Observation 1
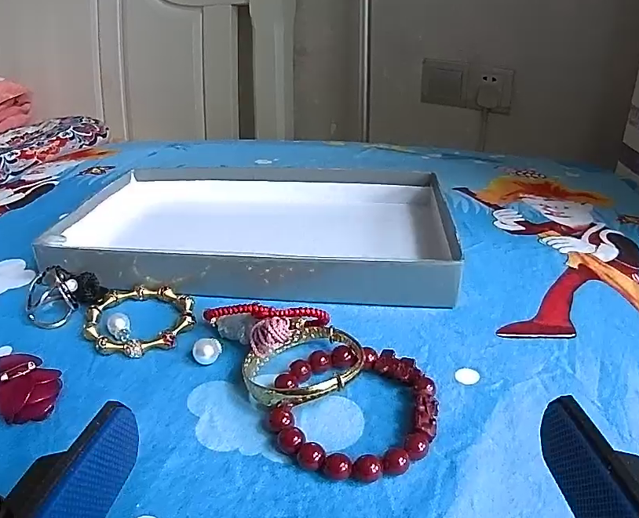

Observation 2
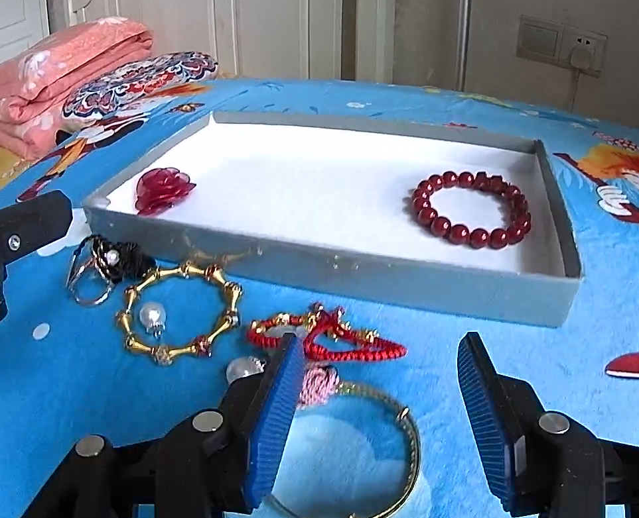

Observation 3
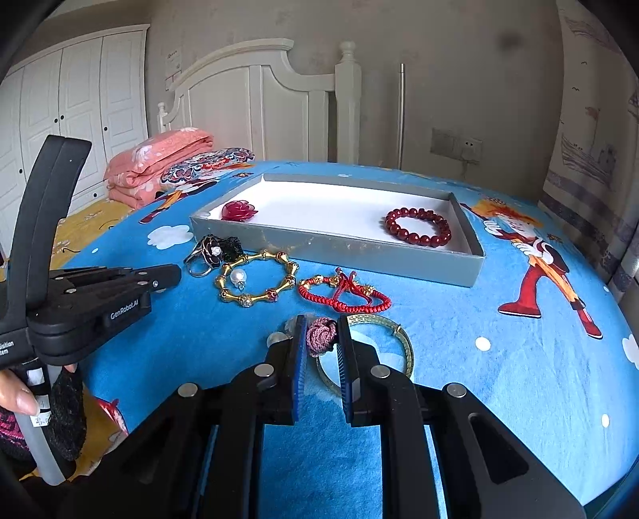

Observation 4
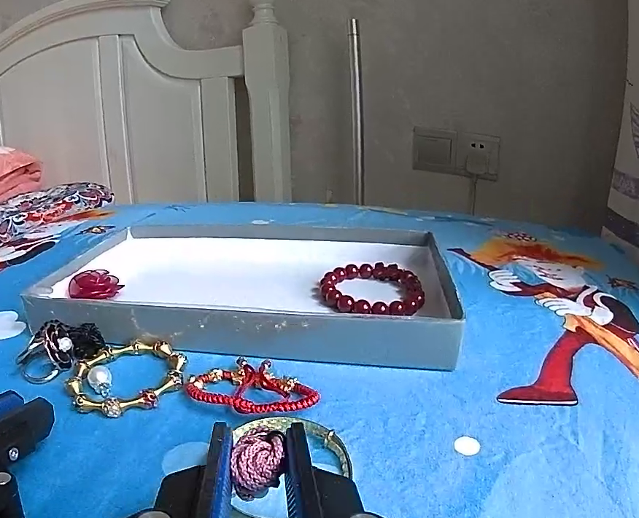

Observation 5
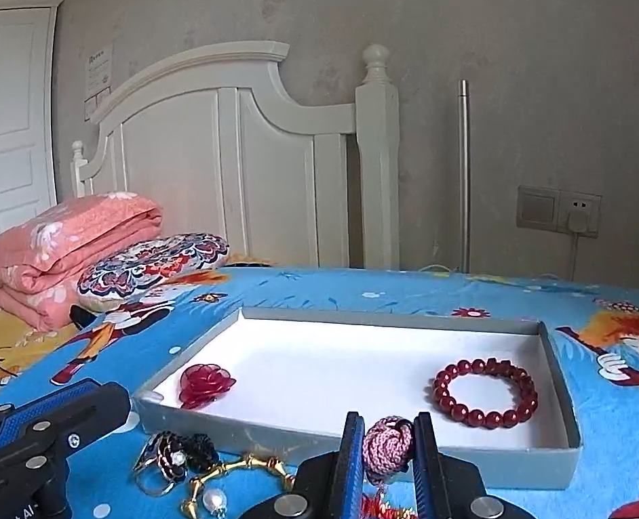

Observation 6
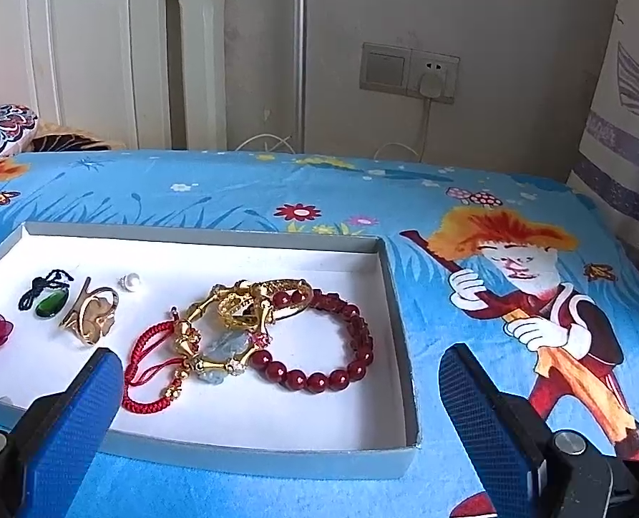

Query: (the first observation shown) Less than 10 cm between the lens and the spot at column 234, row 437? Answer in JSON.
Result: {"answer": false}
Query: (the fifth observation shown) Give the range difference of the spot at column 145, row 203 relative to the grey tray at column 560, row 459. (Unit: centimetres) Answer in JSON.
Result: {"answer_cm": 112.2}
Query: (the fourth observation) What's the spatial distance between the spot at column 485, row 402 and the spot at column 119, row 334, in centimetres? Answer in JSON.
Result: {"answer_cm": 22.4}
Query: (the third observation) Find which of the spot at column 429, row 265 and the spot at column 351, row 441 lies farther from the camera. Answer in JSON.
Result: {"answer": "spot at column 429, row 265"}
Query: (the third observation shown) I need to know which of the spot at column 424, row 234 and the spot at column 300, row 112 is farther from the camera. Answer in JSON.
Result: {"answer": "spot at column 300, row 112"}
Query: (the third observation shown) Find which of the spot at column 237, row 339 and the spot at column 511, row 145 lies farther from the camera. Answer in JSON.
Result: {"answer": "spot at column 511, row 145"}
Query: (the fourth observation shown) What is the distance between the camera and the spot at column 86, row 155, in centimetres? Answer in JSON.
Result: {"answer_cm": 113.6}
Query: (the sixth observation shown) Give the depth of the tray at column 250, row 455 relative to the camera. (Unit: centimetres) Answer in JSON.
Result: {"answer_cm": 17.9}
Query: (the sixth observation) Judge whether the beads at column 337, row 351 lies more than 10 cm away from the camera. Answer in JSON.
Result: {"answer": true}
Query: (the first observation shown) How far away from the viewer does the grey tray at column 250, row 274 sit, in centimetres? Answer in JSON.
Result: {"answer_cm": 29.2}
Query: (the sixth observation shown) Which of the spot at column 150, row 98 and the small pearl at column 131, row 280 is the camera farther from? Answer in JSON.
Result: {"answer": "spot at column 150, row 98"}
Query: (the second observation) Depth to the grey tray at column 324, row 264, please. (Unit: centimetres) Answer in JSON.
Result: {"answer_cm": 19.4}
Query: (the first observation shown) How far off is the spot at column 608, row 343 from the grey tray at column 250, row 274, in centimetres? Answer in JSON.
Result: {"answer_cm": 22.2}
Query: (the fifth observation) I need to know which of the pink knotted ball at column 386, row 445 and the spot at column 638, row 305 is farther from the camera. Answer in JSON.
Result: {"answer": "spot at column 638, row 305"}
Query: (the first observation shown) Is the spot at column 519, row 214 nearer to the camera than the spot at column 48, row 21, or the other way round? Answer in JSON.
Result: {"answer": "spot at column 519, row 214"}
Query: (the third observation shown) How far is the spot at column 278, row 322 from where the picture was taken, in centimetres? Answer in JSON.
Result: {"answer_cm": 16.7}
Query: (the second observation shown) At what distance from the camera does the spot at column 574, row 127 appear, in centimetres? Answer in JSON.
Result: {"answer_cm": 39.4}
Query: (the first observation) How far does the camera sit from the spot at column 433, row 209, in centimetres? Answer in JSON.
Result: {"answer_cm": 39.8}
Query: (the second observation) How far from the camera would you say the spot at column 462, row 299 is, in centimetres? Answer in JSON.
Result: {"answer_cm": 18.1}
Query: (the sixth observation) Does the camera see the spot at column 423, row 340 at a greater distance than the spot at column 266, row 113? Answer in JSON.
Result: {"answer": false}
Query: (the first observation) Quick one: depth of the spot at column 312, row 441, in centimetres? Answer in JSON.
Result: {"answer_cm": 20.1}
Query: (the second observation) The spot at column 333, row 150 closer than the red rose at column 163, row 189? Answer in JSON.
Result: {"answer": false}
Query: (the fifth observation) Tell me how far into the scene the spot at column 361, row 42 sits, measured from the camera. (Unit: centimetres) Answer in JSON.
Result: {"answer_cm": 90.8}
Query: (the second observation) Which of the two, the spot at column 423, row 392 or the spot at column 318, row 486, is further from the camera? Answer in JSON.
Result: {"answer": "spot at column 423, row 392"}
